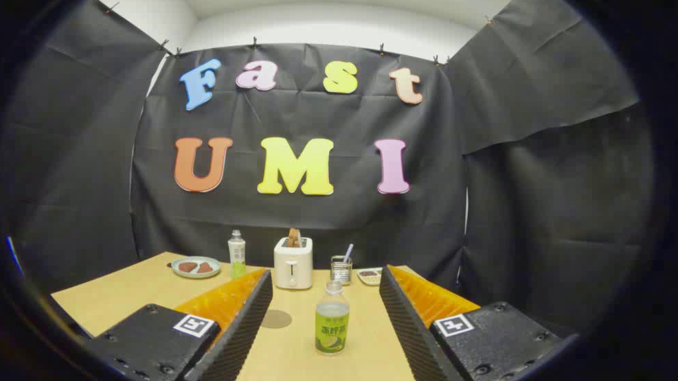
distance the straw at (x=348, y=252) to the flat round grey coaster at (x=277, y=319) - 43.5 cm
the surface at (x=508, y=220) range from camera - 73.5 cm
the straw at (x=348, y=252) vs the flat round grey coaster at (x=277, y=319) depth delta - 38.3 cm
the green label at (x=332, y=324) depth - 30.5 cm
depth reading for the surface at (x=277, y=188) - 97.3 cm
